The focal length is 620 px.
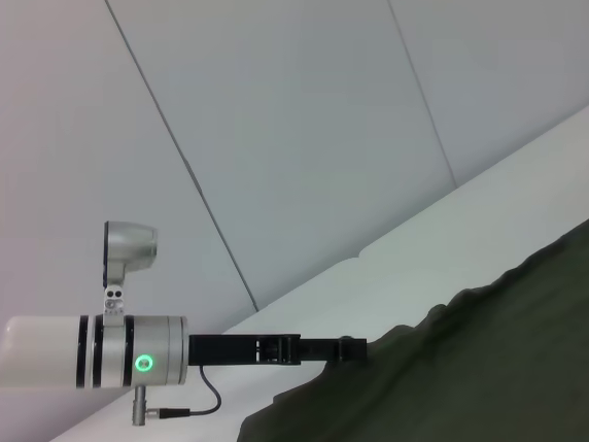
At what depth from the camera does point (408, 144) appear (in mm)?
978

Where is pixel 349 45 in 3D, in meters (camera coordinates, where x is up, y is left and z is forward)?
(0.257, -0.081, 0.918)

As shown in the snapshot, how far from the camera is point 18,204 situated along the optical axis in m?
0.76

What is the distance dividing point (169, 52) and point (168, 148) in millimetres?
124

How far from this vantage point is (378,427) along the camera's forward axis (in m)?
0.48

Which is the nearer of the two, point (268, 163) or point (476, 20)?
point (268, 163)

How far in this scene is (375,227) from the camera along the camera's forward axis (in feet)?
3.17

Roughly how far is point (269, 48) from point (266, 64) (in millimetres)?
21

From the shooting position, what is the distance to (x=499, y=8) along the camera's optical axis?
3.338 ft

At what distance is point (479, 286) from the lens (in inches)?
25.30

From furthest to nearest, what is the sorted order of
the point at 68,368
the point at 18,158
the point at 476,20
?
1. the point at 476,20
2. the point at 18,158
3. the point at 68,368

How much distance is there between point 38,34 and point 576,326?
0.66 m

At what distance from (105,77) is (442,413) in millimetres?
568

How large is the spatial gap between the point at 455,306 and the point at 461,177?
47.6 centimetres

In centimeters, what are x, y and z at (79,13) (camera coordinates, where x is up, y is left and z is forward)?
(24.9, 25.8, 76.3)

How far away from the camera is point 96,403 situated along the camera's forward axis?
2.650ft

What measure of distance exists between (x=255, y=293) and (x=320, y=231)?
13.4 cm

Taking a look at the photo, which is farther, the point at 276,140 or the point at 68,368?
the point at 276,140

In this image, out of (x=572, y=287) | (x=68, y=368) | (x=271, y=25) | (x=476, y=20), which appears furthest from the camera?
(x=476, y=20)

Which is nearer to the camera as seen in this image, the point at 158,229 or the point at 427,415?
the point at 427,415

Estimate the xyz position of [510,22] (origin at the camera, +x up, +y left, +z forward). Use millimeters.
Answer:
(326, -354, 1028)

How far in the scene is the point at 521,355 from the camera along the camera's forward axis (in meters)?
0.49

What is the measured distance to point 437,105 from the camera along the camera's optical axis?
99.3 cm
